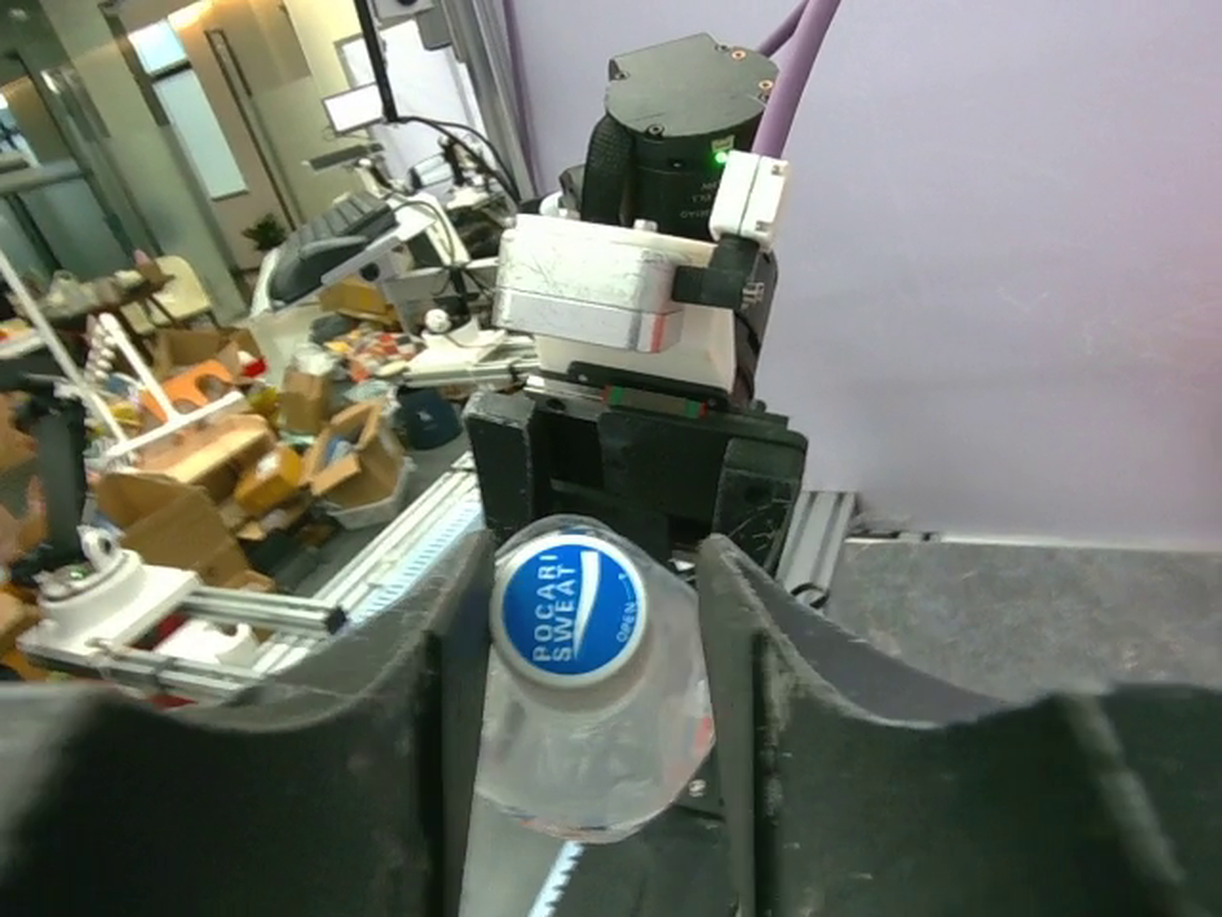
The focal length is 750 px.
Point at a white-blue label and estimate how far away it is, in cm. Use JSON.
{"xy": [569, 597], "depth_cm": 13.0}
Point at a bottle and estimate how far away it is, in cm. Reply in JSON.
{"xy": [596, 707], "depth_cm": 13.2}
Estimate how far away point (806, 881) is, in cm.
7.7
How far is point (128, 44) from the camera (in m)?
4.653
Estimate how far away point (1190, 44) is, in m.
0.514
